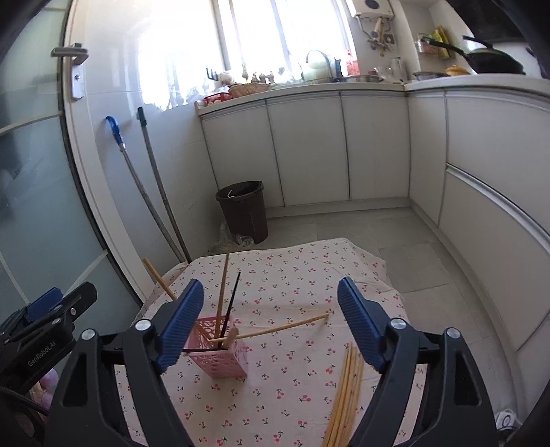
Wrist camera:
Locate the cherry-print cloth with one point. 296,371
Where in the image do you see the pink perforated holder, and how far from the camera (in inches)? 220,354, 10 in
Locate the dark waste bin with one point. 244,210
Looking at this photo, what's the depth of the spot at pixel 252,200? The camera is separated from the spot at pixel 252,200 by 41 in.
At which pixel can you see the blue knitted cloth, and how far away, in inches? I can't spot any blue knitted cloth.
